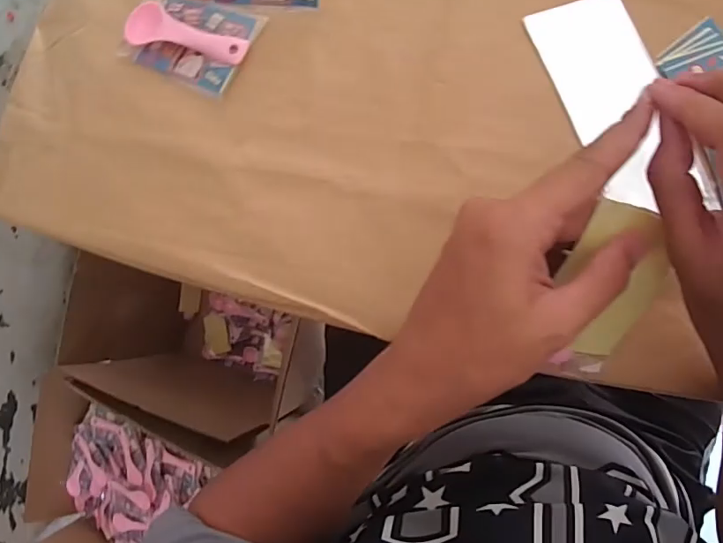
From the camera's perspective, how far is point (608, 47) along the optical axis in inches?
12.08

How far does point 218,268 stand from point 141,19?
0.675ft

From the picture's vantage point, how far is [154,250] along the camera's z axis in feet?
1.201

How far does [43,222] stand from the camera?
0.394 meters

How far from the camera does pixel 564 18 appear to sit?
31.3 centimetres

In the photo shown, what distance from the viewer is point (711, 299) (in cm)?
20.0

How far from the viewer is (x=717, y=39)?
29.2 centimetres

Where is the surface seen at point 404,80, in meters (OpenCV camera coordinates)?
(0.026, -0.123, 0.337)

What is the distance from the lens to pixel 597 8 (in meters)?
0.308

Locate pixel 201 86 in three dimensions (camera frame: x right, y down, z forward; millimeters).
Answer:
(-117, -129, 360)

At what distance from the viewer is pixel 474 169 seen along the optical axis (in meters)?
0.326

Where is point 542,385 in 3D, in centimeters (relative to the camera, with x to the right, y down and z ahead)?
(16.6, 10.7, 47.7)

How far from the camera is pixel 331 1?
350 mm
